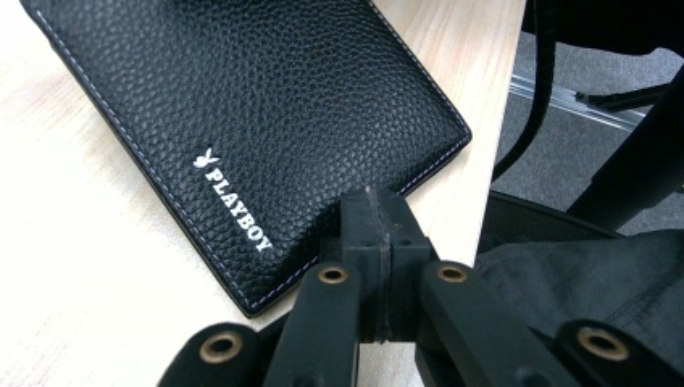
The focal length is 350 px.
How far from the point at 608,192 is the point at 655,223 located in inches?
29.89

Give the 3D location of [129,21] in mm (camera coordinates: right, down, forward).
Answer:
(-58, -47, 94)

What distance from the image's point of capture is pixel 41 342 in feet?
0.298

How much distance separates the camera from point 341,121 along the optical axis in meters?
0.115

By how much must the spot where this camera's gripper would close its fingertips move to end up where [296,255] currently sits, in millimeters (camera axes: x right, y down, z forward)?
(-22, 9, -23)

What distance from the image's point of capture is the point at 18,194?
10.9cm

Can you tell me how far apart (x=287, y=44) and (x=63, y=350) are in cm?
10.4

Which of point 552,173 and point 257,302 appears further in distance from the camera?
point 552,173

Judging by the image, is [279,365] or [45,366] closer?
[279,365]

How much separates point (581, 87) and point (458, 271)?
1.331m

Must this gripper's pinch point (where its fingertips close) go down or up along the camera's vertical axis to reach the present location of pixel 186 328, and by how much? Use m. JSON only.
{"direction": "down", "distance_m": 0.030}

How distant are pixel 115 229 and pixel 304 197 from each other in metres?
0.061

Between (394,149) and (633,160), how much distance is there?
314 mm

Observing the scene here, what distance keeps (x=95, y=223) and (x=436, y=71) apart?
0.478 feet

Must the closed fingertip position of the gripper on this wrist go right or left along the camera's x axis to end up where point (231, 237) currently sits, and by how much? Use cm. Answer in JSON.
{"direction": "left", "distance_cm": 4.2}

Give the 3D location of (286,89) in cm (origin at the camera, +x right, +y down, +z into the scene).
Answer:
(-1.6, -3.0, 10.1)

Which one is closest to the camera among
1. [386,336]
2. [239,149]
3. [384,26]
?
[386,336]

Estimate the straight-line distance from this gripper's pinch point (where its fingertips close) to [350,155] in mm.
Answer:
21

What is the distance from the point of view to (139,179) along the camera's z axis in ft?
0.382

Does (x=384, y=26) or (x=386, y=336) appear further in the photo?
(x=384, y=26)

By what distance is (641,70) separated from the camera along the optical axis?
3.923 feet

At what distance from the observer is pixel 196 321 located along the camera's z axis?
98mm

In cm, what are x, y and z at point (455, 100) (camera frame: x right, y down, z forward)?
(5.0, -4.1, 15.3)

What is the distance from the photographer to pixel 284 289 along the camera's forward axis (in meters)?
0.088

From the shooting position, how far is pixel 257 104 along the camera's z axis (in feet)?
0.322

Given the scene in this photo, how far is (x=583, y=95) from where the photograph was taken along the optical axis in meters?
1.087

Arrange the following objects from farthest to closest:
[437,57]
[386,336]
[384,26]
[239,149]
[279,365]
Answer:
[437,57] > [384,26] > [239,149] > [386,336] > [279,365]
